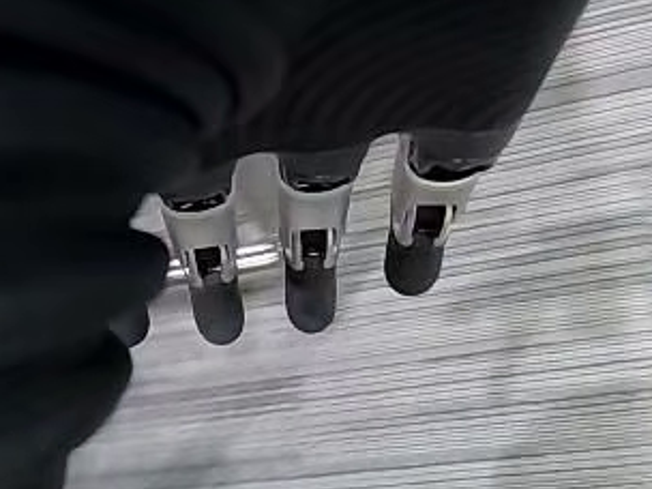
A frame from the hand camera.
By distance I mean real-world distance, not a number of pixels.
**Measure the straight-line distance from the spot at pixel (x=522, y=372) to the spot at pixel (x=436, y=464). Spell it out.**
eleven centimetres

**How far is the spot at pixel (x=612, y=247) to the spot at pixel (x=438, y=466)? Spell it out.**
twenty-four centimetres

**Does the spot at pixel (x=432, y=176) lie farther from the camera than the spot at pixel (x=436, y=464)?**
nope

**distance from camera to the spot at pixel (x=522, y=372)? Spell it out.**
sixty-one centimetres

